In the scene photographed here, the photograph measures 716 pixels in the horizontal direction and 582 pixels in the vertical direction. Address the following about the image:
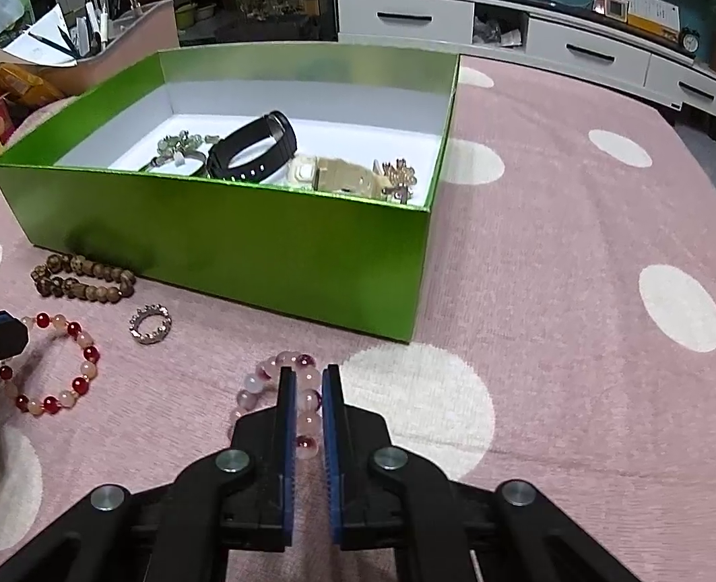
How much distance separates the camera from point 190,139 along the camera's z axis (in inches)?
12.05

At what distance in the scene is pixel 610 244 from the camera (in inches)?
9.27

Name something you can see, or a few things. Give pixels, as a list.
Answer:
- pale pink bead bracelet (253, 384)

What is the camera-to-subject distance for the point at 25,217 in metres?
0.210

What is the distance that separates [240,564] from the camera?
4.76 inches

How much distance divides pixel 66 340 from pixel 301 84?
0.262 metres

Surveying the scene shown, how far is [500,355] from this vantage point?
183 millimetres

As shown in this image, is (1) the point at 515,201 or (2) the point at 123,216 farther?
(1) the point at 515,201

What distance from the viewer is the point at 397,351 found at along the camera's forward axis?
0.610 ft

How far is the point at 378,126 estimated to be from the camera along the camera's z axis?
1.059 ft

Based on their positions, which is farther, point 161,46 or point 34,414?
point 161,46

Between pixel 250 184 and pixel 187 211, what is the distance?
3.8 cm

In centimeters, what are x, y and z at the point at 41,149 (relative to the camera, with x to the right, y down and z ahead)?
(-22.7, -10.1, 22.2)

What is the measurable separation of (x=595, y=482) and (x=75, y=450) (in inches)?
8.83

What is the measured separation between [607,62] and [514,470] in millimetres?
1934

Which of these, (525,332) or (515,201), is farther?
(515,201)

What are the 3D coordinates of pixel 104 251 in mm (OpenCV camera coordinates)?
(-145, -22, 206)

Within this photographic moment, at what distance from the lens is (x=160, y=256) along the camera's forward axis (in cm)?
19.2
